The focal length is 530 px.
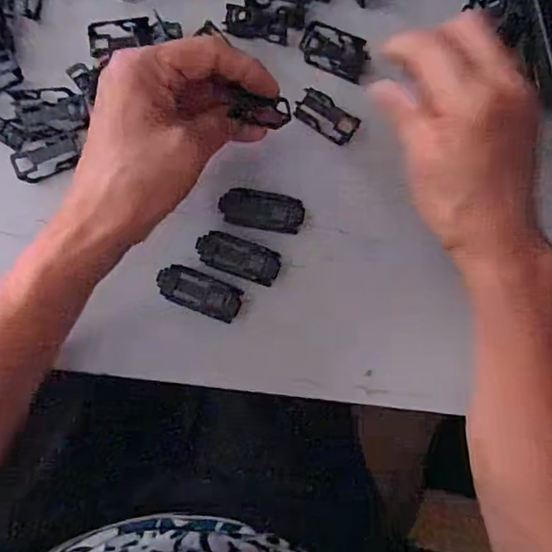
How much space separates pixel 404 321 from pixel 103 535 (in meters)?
0.263

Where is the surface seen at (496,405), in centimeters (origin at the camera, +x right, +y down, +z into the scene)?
(12.3, 7.2, 29.9)

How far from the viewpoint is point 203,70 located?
0.263 metres

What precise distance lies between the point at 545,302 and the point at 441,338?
70 mm

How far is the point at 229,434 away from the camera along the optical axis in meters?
0.427

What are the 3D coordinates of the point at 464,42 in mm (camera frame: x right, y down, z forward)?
(90, -111, 244)

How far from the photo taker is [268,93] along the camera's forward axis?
11.26 inches

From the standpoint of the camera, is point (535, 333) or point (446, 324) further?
point (446, 324)

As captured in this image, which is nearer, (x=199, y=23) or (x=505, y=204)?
(x=505, y=204)

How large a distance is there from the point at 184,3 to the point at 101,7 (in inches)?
2.07

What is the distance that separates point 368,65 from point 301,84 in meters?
0.045

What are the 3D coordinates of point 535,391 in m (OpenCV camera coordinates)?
(0.136, 0.060, 0.278)

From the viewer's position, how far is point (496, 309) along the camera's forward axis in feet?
0.905

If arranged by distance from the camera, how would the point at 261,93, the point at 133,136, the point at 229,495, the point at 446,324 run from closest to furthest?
1. the point at 133,136
2. the point at 261,93
3. the point at 446,324
4. the point at 229,495

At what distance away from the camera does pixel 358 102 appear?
0.326 m

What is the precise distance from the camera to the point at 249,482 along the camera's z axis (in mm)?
423

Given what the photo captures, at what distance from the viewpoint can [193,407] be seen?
0.425 m

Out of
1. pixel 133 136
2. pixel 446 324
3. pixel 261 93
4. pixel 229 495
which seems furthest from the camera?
pixel 229 495

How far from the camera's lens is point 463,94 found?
236 mm

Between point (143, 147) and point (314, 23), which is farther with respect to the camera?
point (314, 23)

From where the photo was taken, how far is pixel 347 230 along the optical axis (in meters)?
0.343

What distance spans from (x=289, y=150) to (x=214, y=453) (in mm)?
242

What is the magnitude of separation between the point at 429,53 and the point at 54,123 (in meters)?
0.223
